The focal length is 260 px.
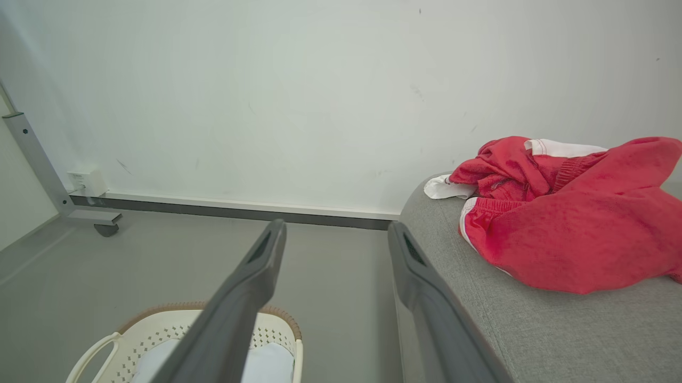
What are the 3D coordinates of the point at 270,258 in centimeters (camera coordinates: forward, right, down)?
(8.9, -2.4, 1.6)

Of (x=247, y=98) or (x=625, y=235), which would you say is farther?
(x=247, y=98)

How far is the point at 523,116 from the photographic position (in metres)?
0.631

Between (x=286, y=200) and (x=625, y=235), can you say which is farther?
(x=286, y=200)

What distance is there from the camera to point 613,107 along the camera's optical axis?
1.936 feet

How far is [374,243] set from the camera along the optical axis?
0.809m

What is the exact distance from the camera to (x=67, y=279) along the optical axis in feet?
2.168

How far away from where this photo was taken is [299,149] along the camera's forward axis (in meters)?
0.742

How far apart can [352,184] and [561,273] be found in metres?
0.609

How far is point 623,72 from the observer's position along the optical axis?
1.796 feet

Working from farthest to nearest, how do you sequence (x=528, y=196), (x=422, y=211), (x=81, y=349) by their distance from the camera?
(x=81, y=349) → (x=422, y=211) → (x=528, y=196)

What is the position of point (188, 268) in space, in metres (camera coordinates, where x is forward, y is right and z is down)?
(0.710, -0.416, 0.157)

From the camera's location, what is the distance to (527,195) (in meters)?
0.295

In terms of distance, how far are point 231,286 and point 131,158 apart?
0.990 meters

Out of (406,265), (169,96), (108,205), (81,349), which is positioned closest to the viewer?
(406,265)

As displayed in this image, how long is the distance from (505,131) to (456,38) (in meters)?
0.256

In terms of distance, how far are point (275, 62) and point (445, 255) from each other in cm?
58.8

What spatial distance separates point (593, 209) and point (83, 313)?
926 millimetres

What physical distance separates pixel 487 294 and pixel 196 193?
0.883 m

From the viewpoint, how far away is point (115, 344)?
38.9cm

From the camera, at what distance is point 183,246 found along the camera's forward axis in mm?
778

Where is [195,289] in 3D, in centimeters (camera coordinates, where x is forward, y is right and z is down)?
(65.1, -36.5, 19.7)

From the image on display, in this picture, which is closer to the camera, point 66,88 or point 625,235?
point 625,235
